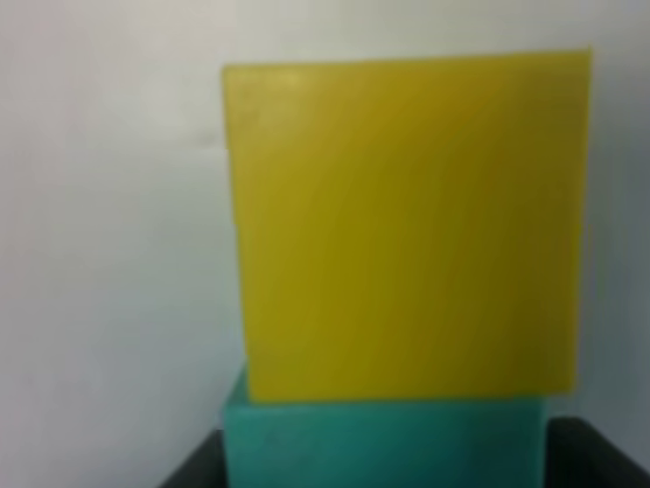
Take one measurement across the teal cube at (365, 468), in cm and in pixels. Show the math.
True span ≈ 4.2 cm
Edge pixels: (228, 468), (540, 468)
Apparent span = 540 - 228 = 312 px
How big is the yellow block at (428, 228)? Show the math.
True span ≈ 4.0 cm
Edge pixels: (238, 236), (580, 222)
Apparent span = sqrt((580 - 238)^2 + (236 - 222)^2) = 342 px
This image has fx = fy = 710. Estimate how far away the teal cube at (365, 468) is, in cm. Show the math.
Distance from the camera = focal length * true span / apparent span = 710 * 4.2 / 312 = 9.6 cm
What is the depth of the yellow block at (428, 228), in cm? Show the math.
Distance from the camera = focal length * true span / apparent span = 710 * 4.0 / 342 = 8.3 cm
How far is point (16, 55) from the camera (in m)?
0.106
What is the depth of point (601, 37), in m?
0.108
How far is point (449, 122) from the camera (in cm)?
8.0
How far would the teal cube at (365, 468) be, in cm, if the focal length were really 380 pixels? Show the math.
Distance from the camera = focal length * true span / apparent span = 380 * 4.2 / 312 = 5.1 cm
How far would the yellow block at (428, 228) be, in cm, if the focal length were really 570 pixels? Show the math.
Distance from the camera = focal length * true span / apparent span = 570 * 4.0 / 342 = 6.7 cm
